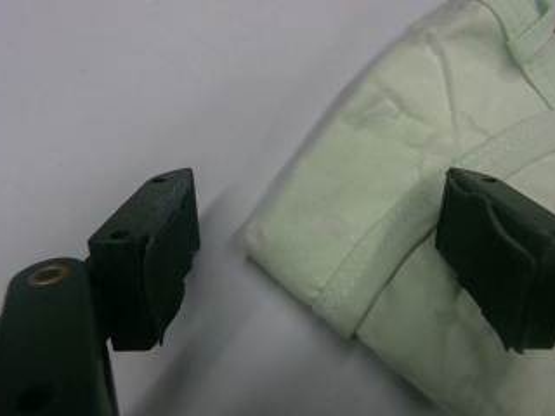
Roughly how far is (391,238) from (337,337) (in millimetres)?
32

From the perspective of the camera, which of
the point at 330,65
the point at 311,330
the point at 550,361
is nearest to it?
the point at 550,361

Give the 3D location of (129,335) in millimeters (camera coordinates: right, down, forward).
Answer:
(-26, 23, 67)

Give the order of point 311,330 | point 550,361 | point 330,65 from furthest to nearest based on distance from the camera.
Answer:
point 330,65 > point 311,330 > point 550,361

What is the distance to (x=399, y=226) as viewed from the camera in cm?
8.9

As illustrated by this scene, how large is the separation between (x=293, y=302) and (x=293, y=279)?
0.65 inches

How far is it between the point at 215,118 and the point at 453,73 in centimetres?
7.2

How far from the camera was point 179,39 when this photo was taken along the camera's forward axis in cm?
13.5

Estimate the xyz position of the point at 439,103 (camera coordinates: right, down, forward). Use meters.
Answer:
(0.043, -0.028, 0.098)

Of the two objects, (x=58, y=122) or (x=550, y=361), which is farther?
(x=58, y=122)

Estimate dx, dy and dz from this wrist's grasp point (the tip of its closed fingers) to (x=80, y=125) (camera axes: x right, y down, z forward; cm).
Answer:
(-7.5, -2.8, 0.8)

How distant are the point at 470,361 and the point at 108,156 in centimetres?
11.0

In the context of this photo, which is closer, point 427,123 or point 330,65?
point 427,123

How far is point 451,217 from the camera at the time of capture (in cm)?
8.3

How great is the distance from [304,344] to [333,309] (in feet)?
0.07

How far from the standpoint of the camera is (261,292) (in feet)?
0.34

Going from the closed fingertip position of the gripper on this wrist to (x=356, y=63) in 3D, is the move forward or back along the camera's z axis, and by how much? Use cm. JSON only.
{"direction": "forward", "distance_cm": 2.4}

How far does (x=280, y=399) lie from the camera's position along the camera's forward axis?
93 millimetres

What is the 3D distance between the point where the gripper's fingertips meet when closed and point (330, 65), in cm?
5.8

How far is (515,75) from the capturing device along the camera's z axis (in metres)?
0.11

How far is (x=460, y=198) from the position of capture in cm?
8.0

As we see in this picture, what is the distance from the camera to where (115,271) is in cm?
6.3

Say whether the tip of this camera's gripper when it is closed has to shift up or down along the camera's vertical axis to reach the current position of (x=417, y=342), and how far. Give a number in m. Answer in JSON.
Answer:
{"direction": "down", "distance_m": 0.027}

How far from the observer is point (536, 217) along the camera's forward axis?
0.215 ft

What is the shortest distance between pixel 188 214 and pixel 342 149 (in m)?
0.04

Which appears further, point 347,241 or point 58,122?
point 58,122

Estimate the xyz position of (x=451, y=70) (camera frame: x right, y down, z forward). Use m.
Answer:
(0.048, -0.038, 0.100)
